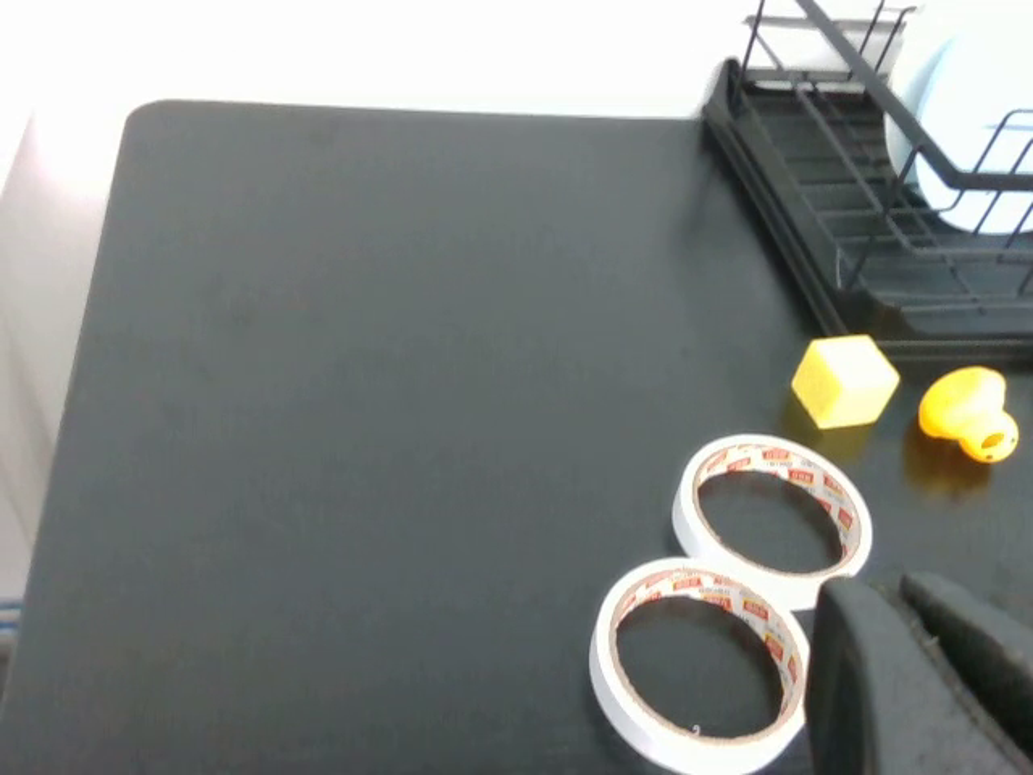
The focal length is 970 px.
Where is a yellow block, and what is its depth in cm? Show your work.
Position in the image: (844, 383)
Edge pixels: (813, 341), (873, 420)
Size in pixels = sqrt((873 - 813)^2 + (420 - 341)^2) = 99 px
Real size: about 5.5 cm
Depth = focal length * real size / size in pixels = 970 * 5.5 / 99 = 53.9 cm
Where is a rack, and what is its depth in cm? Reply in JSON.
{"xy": [883, 270], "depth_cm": 64.6}
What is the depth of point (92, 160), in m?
0.723
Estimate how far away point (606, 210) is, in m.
0.665
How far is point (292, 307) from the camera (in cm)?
55.4
